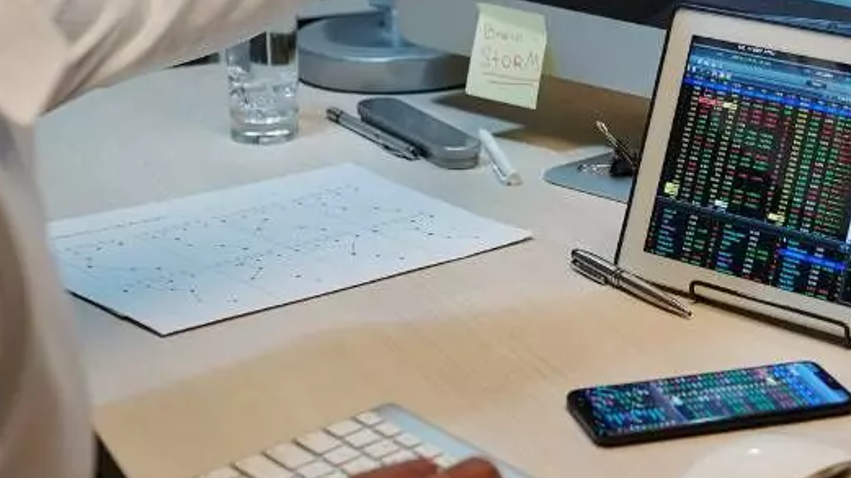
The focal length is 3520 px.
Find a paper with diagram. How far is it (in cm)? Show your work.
Pixel: (262, 247)
Edge pixels: (61, 271), (526, 232)
Size in pixels = sqrt((526 - 61)**2 + (271 - 232)**2) = 467 px
Real size ~ 28.1 cm
Depth = focal length * real size / size in pixels = 3520 * 28.1 / 467 = 211.8 cm
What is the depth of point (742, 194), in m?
2.012
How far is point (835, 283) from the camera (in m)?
1.961
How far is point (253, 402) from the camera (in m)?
1.896
